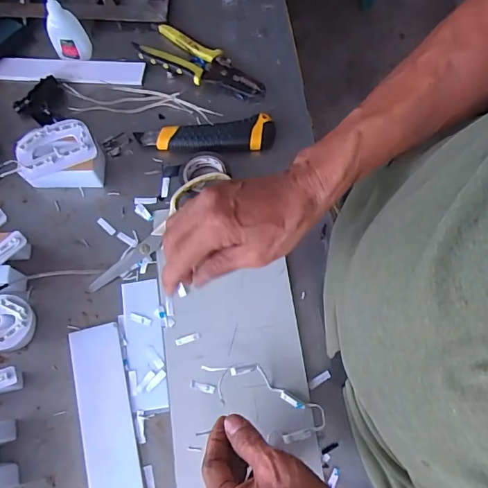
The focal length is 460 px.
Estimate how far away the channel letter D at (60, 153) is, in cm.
52.3
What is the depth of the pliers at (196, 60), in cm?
57.5
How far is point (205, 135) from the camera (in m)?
0.535
